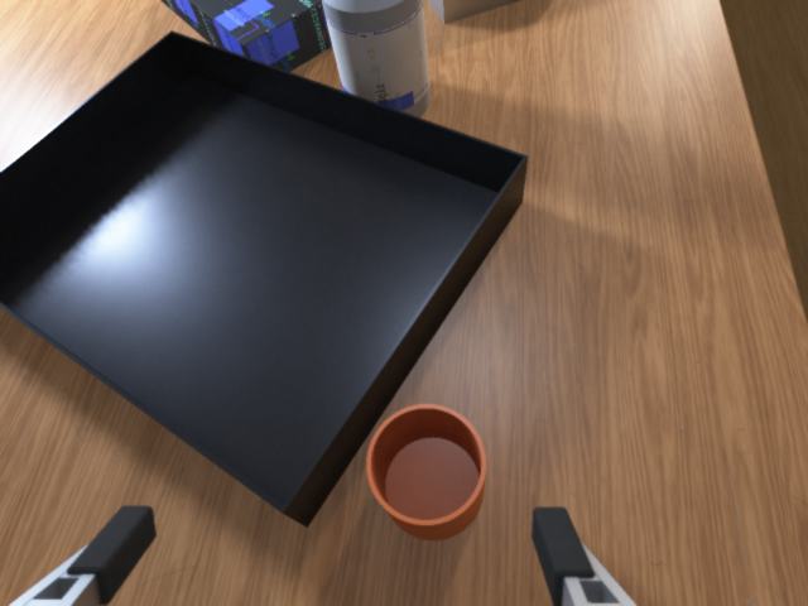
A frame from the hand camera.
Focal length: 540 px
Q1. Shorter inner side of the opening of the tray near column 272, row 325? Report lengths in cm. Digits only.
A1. 23

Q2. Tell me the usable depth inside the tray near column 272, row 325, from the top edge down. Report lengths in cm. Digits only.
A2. 4

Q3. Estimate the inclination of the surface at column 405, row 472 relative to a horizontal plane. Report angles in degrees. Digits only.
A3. 0

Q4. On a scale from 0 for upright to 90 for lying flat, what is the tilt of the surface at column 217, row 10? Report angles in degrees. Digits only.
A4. 89

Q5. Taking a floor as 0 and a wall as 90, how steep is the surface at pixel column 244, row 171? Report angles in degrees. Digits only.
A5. 0

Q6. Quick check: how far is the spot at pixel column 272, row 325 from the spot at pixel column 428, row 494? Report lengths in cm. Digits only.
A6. 14

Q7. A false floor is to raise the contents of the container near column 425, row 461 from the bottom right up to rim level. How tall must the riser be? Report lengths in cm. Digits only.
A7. 5

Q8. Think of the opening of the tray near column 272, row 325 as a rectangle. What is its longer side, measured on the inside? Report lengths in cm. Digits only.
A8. 30

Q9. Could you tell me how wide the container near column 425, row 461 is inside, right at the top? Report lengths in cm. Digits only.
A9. 5

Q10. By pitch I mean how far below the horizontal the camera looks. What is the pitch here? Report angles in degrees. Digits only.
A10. 59

